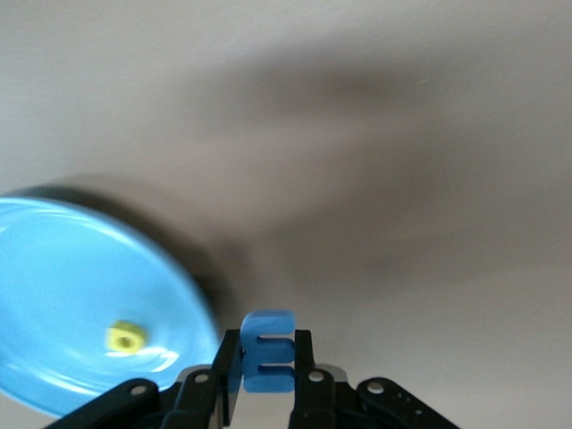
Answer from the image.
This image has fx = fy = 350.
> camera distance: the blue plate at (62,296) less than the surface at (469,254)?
No.
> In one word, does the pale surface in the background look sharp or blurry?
Blurry
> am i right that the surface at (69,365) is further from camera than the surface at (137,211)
Yes.
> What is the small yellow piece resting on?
The small yellow piece is resting on a round blue plate.
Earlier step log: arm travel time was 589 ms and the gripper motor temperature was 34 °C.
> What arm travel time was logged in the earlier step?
The logged arm travel time was 589 ms.
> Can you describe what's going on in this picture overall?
A black gripper at the bottom has a blue piece with slots in it between its fingers. To the left is a round blue plate with a small yellow piece on it, all over a plain pale surface with soft shadows.
